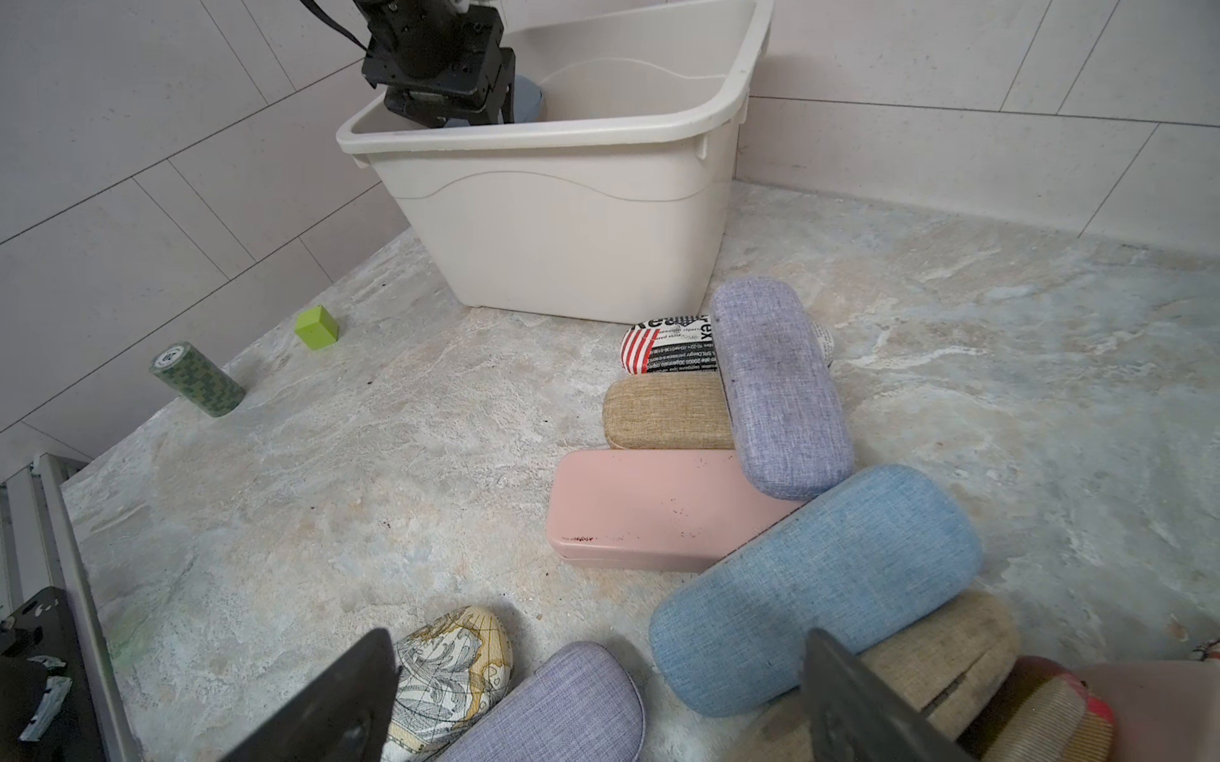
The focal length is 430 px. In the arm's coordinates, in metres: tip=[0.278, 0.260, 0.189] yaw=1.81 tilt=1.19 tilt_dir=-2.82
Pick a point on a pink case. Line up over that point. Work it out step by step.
Pink case: pixel (645, 509)
Going straight down, the gripper lands at: (659, 741)
Offset right in the picture: about 0.004 m
Offset up in the picture: about 0.107 m
Picture right, in the arm's axes = (cos(yaw), sin(yaw)) = (cos(1.81), sin(1.81)) = (-0.237, 0.972)
Picture up, in the arm's axes = (-sin(yaw), cos(yaw)) = (-0.972, -0.237)
Move = offset right * picture right + offset up * picture up = 0.004 * (-0.237, 0.972) + 0.107 * (-0.972, -0.237) = (-0.105, -0.021) m
New position = tip + move = (0.278, 0.260) + (-0.105, -0.021) = (0.173, 0.239) m
Length of the move = sqrt((-0.105)^2 + (-0.021)^2) = 0.107 m
Lined up already (within 0.02 m)? 0.107 >= 0.02, so no
